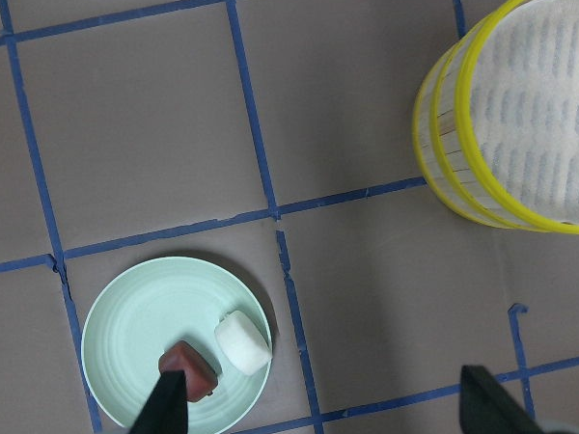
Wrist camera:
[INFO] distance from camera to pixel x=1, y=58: 18.4 inches
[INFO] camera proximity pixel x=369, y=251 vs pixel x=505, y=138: pixel x=505, y=138
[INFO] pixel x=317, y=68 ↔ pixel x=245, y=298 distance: 10.0 inches
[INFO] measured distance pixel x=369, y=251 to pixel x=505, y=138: 7.0 inches
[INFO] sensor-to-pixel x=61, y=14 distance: 18.4 inches
